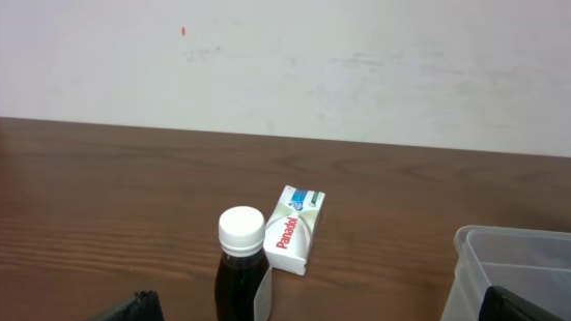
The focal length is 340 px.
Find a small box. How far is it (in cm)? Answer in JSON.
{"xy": [291, 227], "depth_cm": 34.8}
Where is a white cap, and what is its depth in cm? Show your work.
Pixel: (240, 221)
Edges: (241, 206), (241, 256)
Apparent size = 256 - 206 = 50 px
Physical size ≈ 3.4 cm
Depth = focal length * physical size / apparent size = 340 * 3.4 / 50 = 23.1 cm
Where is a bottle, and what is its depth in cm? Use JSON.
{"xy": [243, 285], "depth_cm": 22.4}
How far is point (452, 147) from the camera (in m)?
0.623
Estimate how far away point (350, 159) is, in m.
0.561
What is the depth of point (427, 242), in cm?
39.2
